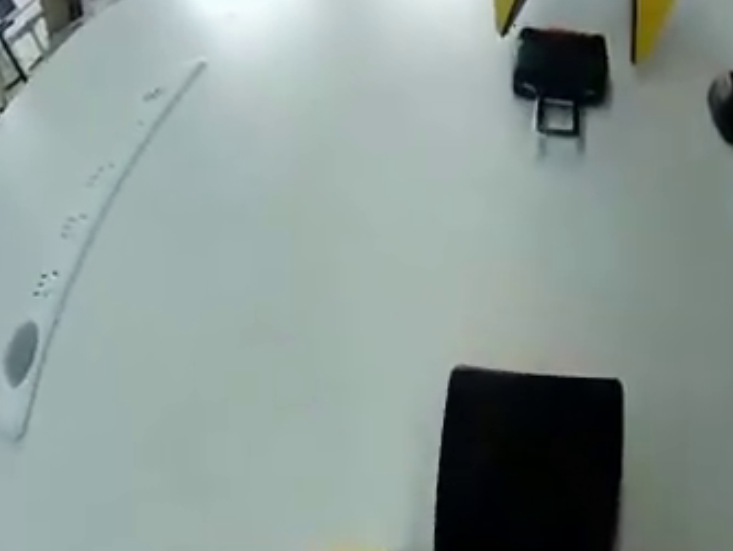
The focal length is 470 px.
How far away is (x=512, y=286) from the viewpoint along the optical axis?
16.1 centimetres

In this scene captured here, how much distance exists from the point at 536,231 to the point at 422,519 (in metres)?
0.11

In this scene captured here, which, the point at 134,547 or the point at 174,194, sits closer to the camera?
the point at 134,547

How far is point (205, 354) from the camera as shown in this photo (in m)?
0.18

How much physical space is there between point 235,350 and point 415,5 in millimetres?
263

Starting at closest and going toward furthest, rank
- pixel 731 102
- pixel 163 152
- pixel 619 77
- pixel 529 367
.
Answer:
pixel 529 367, pixel 731 102, pixel 619 77, pixel 163 152

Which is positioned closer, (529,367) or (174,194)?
(529,367)

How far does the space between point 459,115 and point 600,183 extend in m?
0.08

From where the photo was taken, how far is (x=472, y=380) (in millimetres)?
116

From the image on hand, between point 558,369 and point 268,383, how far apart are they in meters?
0.10

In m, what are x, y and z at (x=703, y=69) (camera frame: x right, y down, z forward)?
(0.189, -0.136, 0.207)

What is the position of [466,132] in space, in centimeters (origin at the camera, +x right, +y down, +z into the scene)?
(4.4, -6.8, 20.9)

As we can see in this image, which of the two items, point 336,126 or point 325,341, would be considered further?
point 336,126

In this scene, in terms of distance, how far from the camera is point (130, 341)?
196 mm

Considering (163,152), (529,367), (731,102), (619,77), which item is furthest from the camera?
(163,152)

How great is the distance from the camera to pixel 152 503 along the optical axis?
154 mm

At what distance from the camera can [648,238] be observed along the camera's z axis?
0.16 m

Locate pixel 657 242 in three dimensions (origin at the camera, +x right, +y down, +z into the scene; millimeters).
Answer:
(111, -16, 156)

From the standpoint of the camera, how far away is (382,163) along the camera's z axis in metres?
0.21

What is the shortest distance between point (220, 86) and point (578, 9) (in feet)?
0.81

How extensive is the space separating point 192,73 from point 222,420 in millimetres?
275

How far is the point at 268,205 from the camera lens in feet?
0.70

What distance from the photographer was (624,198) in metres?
0.17
